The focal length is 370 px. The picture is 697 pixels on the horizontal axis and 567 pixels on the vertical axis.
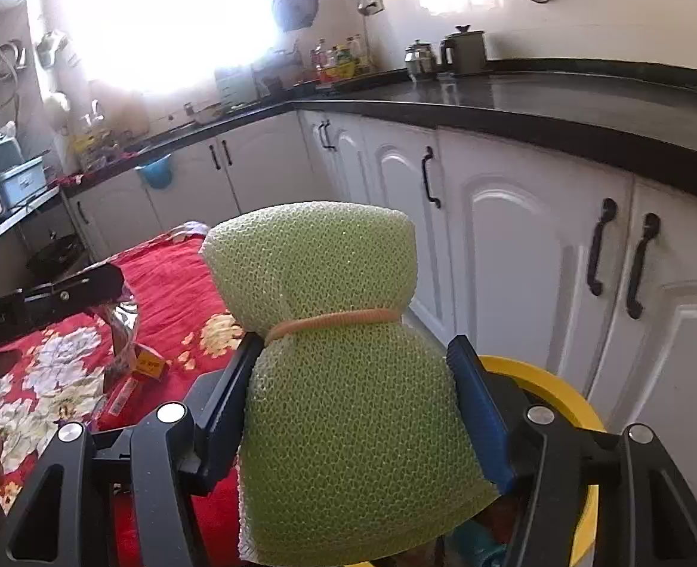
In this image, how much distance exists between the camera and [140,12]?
151.4cm

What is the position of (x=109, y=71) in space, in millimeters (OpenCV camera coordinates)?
(-1496, -1256, 1616)

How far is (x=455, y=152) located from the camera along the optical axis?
1.877 ft

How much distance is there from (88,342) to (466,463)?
586 millimetres

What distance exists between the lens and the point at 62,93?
1430mm

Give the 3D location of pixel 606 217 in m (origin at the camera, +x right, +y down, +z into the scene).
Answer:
(0.277, -0.065, 0.317)

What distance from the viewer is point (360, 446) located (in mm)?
92

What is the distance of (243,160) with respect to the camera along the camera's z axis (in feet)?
5.403

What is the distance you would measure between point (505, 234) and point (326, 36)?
2010 millimetres

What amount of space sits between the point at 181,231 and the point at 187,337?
1.430 feet

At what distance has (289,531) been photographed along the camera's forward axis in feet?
0.268

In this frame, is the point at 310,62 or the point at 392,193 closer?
the point at 392,193

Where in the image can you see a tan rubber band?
[330, 322]

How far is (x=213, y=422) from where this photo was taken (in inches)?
3.13

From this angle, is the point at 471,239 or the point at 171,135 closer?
the point at 471,239

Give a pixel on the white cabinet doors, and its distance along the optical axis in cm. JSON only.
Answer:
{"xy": [539, 247], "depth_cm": 46.5}

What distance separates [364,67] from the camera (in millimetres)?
1802

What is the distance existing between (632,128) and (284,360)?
347 millimetres
